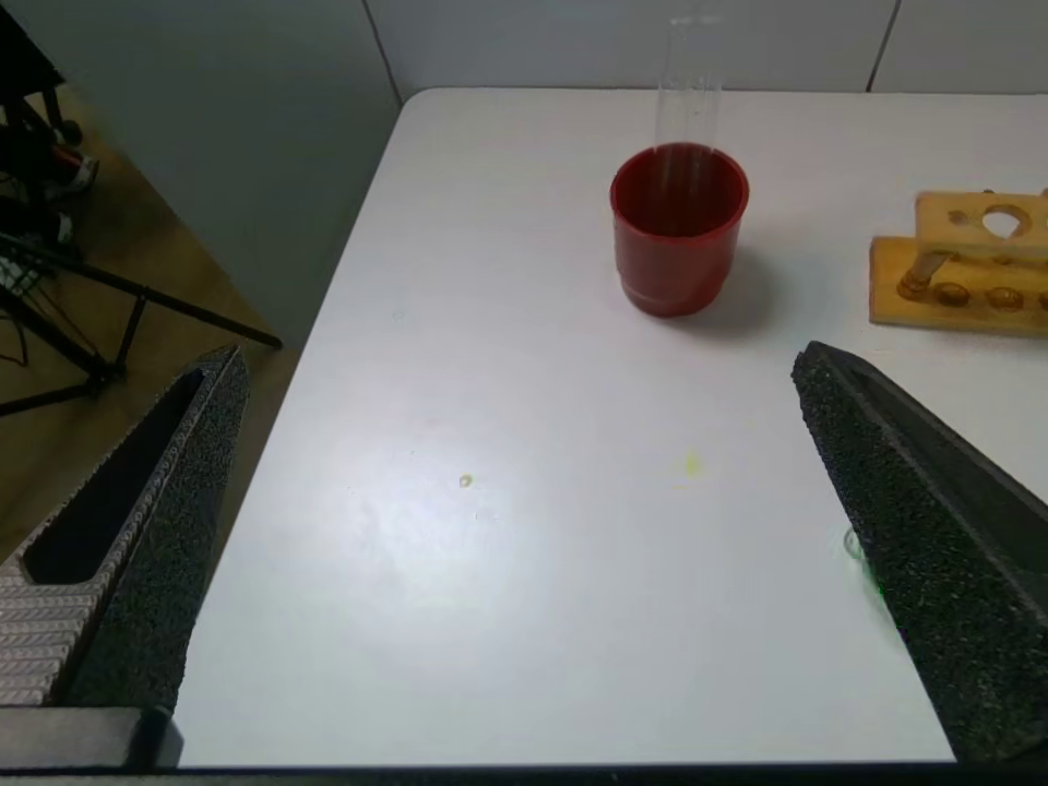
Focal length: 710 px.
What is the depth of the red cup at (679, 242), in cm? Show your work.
Real size ≈ 10.9 cm
Edge pixels: (679, 143), (679, 314)
Size in pixels = 314 - 143 = 171 px
Depth = focal length * real size / size in pixels = 710 * 10.9 / 171 = 45.3 cm
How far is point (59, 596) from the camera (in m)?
0.074
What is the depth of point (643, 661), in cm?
39.2
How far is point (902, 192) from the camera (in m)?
0.502
